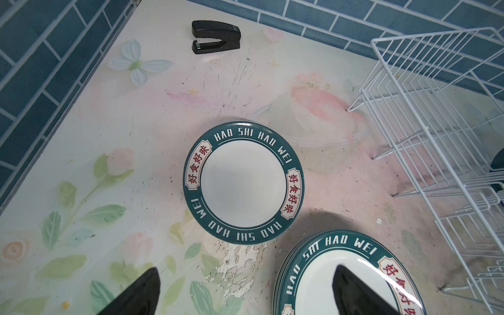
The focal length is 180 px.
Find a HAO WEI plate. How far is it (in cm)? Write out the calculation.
Location: (244, 179)
Edges: (243, 121), (243, 244)
Size in pixels = 244 - 121 = 123 px
Actual size ≈ 17.7 cm
Distance from the camera = focal length × actual size / size in pixels = 180 × 17.7 / 123 = 25.9 cm
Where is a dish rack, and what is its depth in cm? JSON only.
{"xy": [429, 160], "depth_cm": 37.8}
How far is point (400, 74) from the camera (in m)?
0.46
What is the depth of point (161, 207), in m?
0.27
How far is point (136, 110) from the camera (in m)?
0.32
